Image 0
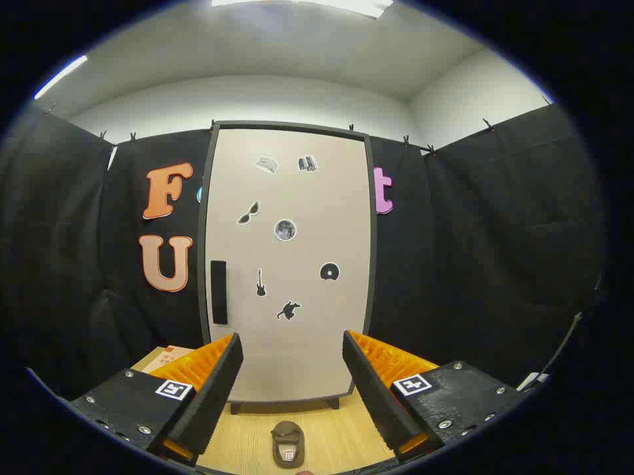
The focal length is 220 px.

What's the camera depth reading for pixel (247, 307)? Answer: roughly 373 millimeters
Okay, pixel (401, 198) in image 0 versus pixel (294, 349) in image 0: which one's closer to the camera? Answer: pixel (294, 349) in image 0
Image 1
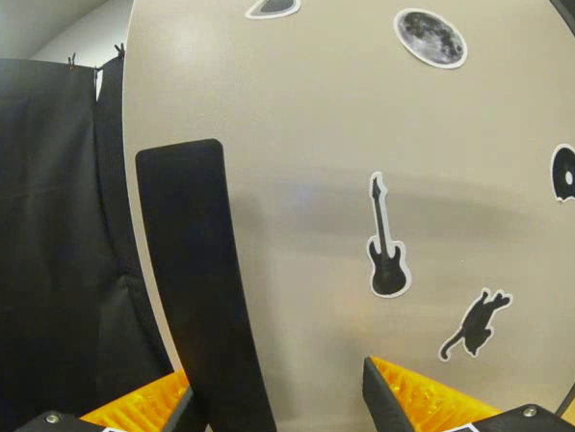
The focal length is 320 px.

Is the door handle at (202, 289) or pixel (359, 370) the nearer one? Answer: the door handle at (202, 289)
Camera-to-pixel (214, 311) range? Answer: roughly 110 millimeters
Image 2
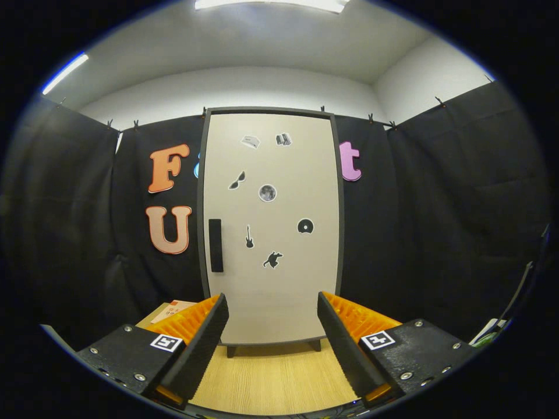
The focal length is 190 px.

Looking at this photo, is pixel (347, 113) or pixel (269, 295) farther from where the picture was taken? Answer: pixel (347, 113)
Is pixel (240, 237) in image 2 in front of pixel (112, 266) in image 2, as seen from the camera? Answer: yes
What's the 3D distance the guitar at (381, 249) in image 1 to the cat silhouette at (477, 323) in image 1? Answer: roughly 81 millimeters
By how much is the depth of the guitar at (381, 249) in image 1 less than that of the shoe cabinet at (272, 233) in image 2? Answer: 234 millimeters
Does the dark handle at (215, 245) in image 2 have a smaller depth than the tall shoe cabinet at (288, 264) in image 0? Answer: yes
